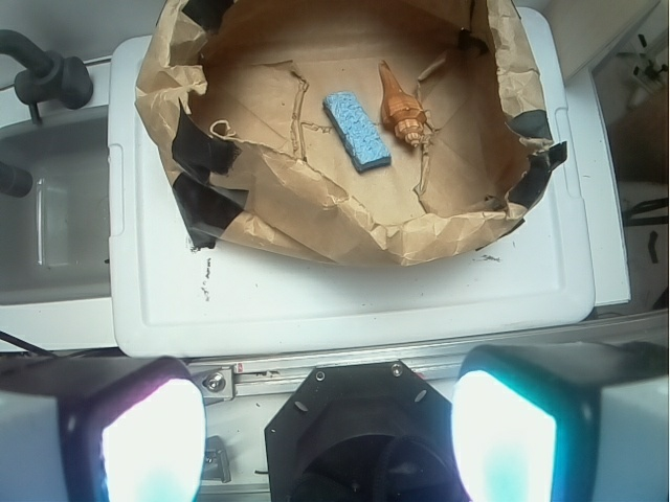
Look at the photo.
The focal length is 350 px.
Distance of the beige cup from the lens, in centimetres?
I can't spot any beige cup.
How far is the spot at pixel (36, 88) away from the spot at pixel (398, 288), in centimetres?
~38.9 cm
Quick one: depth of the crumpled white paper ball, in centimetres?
There isn't a crumpled white paper ball in this view.
